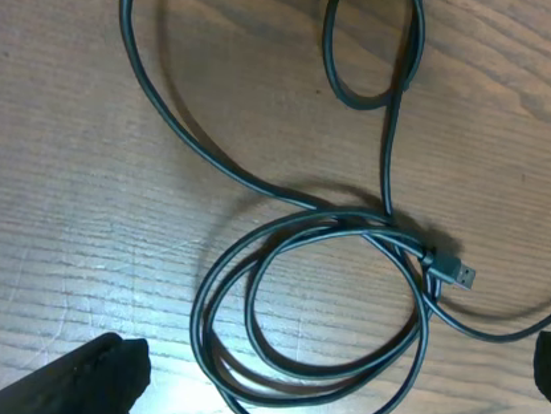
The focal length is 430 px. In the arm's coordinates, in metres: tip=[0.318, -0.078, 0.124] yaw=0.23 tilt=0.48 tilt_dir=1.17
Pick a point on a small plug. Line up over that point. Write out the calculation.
Small plug: at (448, 268)
Where the gripper would land: (263, 247)
Error right in the picture ≈ 0.099 m
Error up in the picture ≈ -0.014 m
Picture right, in the arm's axes = (cos(yaw), sin(yaw)) = (cos(0.23), sin(0.23)) = (0.974, 0.228)
Picture up, in the arm's axes = (-sin(yaw), cos(yaw)) = (-0.228, 0.974)
Move = error right × picture right + error up × picture up = 0.099 × (0.974, 0.228) + (-0.014) × (-0.228, 0.974) = (0.100, 0.009) m
Goal = tip + move = (0.318, -0.078) + (0.100, 0.009) = (0.418, -0.069) m
Length of the move = √(0.100² + 0.009²) = 0.100 m
Lined up to begin with (within 0.02 m)? 0.100 ≥ 0.02, so no
